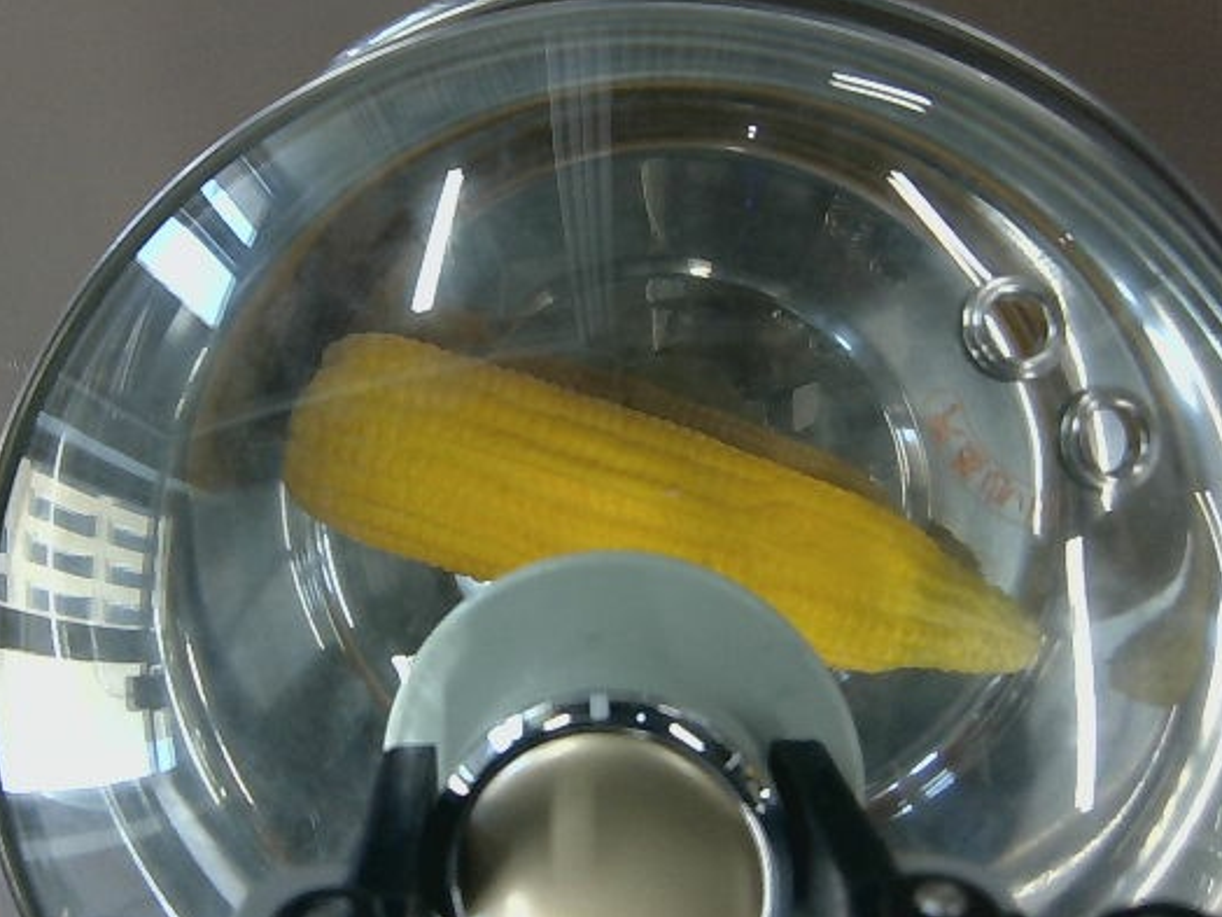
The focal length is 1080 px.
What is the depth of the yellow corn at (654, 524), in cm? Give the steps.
True span ≈ 17.4 cm
Endpoints: (293, 412), (1037, 643)
Span in the image = √((1037 - 293)² + (643 - 412)²) = 779 px
Depth = focal length × true span / span in the image = 1080 × 17.4 / 779 = 24.1 cm
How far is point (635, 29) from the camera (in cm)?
19.4
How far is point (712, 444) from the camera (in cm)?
24.1
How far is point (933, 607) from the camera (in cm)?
23.8
